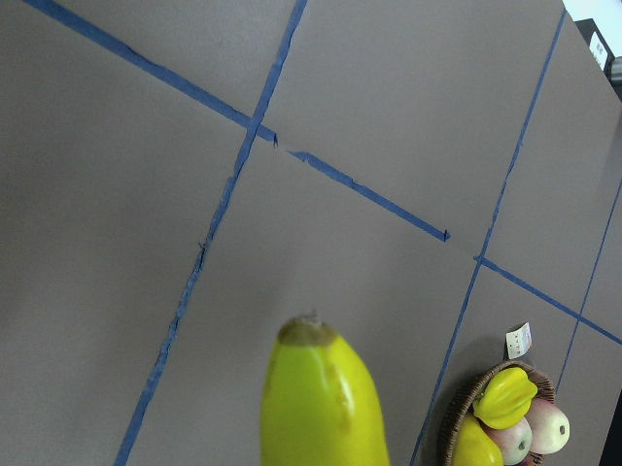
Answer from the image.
Q: Estimate the distance that separates the spot at pixel (507, 351) and the spot at pixel (158, 134). In meters, please. Leave out the unit.
A: 0.619
Q: What's the depth of the spot at pixel (507, 351) in this frame in meters? Leave out the unit.
A: 0.709
Q: The spot at pixel (4, 74) is how far from the camera in meters? Leave out the unit.
A: 0.272
Q: Depth-wise, the spot at pixel (158, 134) or the spot at pixel (576, 299): which comes first?
A: spot at pixel (158, 134)
Q: Which is at less depth: the spot at pixel (118, 35) or the spot at pixel (342, 359)?
A: spot at pixel (342, 359)
Q: Give me the depth of the spot at pixel (151, 72). In meters, please. Leave out the unit.
A: 0.324
Q: What's the straight distance from the spot at pixel (118, 35) over to the spot at pixel (4, 74) in meters? Leave out the unit.
A: 0.075
Q: Compute the norm of the vector from the spot at pixel (342, 359) to the spot at pixel (576, 299). In meters, please. Leave out the unit.
A: 0.870
